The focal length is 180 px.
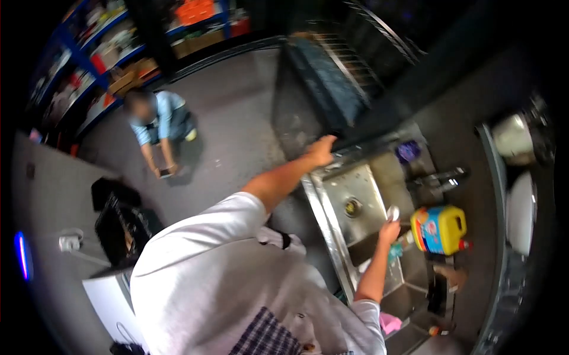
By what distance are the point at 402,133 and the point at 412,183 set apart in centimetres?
24.6

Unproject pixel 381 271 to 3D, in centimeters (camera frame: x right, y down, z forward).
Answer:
(27.4, 27.5, 44.7)

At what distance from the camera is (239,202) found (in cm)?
28.7

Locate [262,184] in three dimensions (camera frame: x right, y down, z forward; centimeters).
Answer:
(-5.6, 0.9, 36.2)

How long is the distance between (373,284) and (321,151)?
1.402 ft

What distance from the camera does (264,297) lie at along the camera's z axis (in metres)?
0.192

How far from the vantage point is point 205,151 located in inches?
52.06

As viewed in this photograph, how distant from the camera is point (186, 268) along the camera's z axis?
13.6 centimetres

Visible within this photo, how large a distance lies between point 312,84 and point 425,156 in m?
0.585

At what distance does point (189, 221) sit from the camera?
0.669 feet

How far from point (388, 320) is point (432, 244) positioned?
471mm

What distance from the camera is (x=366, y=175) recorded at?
100.7 cm

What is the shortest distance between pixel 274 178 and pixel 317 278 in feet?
0.997

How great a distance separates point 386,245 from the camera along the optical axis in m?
0.511

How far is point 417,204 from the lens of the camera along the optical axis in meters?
0.729

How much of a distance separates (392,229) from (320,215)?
272mm

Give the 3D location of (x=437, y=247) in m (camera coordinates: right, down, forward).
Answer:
(0.622, 0.286, 0.544)

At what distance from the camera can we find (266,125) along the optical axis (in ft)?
5.247
